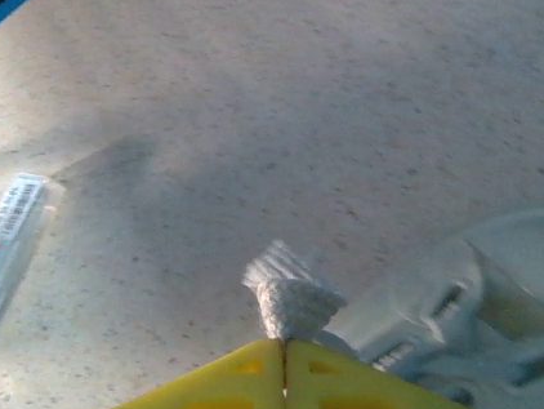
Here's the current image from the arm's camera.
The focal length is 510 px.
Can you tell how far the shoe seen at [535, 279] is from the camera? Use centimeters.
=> 17.6 cm
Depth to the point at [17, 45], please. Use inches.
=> 19.9 in
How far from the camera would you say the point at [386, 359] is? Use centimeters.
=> 17.4 cm
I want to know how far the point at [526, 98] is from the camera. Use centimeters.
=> 26.0 cm
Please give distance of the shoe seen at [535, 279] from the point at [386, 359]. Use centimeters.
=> 6.0 cm
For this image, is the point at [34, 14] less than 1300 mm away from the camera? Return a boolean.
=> true
